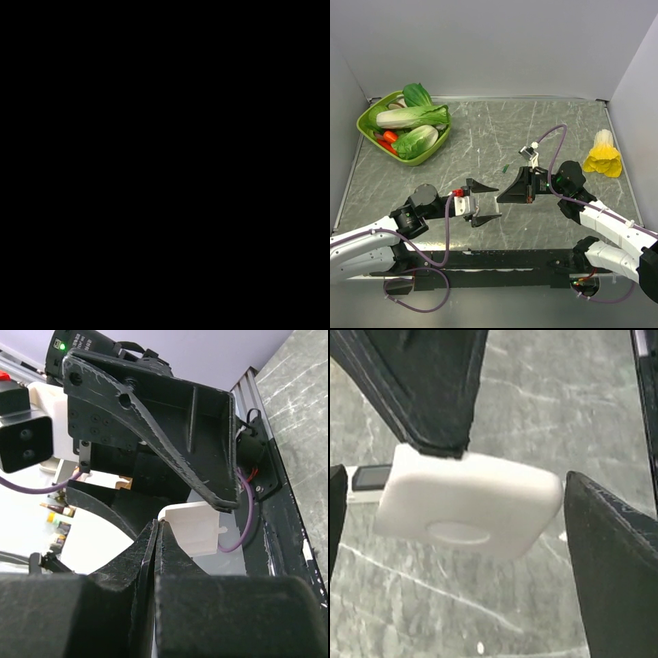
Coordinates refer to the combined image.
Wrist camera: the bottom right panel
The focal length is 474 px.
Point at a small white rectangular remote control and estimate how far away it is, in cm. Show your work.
Position in the image: (467, 501)
Opposite edges: (386, 485), (552, 519)
Size in the image = √((552 − 386)² + (519 − 485)²) = 169 px
Real size ≈ 4.7 cm
Depth = focal length × real size ÷ size in the image = 474 × 4.7 ÷ 169 = 13.2 cm
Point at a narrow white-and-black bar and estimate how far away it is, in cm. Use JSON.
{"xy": [371, 479], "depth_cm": 44.3}
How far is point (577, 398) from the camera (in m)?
0.473
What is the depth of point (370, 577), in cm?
40.4
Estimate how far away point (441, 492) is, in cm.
12.5
